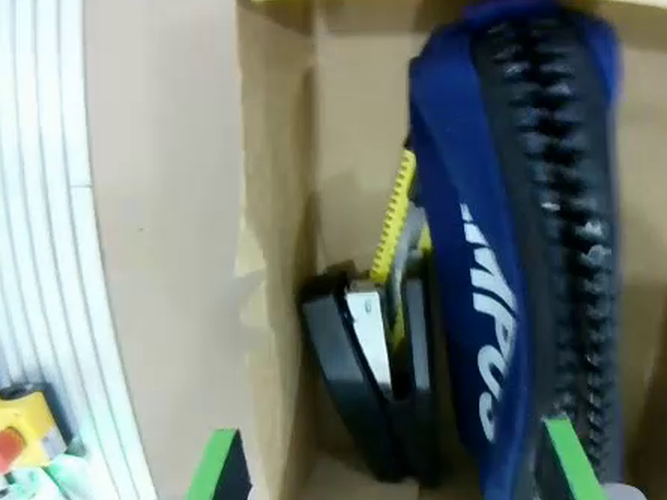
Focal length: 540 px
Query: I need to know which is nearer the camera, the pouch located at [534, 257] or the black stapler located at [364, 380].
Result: pouch
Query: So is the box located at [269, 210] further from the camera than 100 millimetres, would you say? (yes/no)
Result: yes
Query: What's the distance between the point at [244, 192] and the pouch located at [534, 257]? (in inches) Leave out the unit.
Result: 3.7
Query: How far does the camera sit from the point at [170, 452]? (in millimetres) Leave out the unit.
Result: 330
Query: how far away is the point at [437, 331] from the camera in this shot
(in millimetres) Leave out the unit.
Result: 255
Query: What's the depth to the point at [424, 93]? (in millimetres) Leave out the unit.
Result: 151
